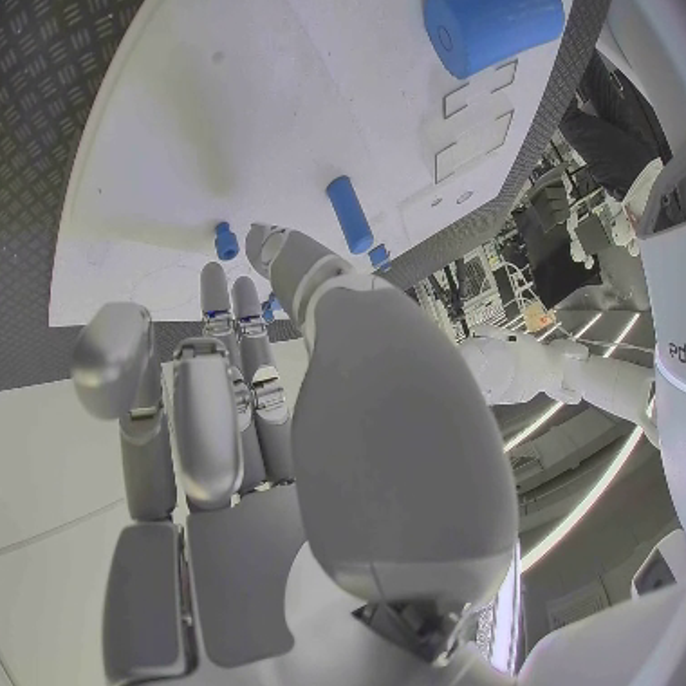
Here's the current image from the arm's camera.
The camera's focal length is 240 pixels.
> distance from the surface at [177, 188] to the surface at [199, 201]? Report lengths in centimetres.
1.6 centimetres.
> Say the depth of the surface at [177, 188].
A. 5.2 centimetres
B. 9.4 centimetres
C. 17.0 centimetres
B
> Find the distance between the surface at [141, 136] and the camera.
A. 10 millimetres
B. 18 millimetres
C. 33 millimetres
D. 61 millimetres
D
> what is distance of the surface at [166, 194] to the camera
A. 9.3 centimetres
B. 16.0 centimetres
A
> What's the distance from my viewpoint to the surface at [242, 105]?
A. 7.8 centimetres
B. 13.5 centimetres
A
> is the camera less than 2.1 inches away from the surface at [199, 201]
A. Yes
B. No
B
